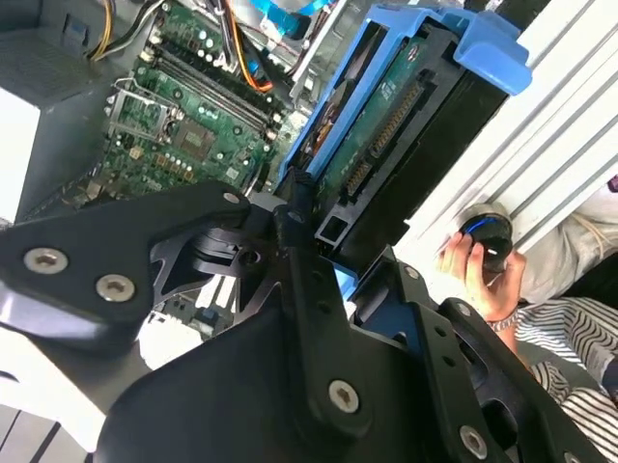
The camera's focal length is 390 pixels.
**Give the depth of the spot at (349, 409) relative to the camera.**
0.062 m

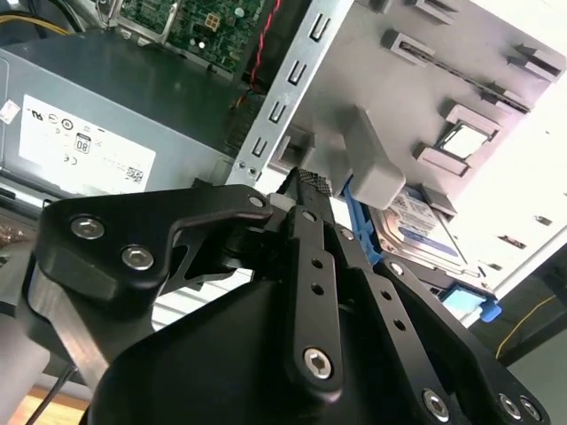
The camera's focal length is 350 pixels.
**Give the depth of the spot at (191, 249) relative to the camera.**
0.096 m

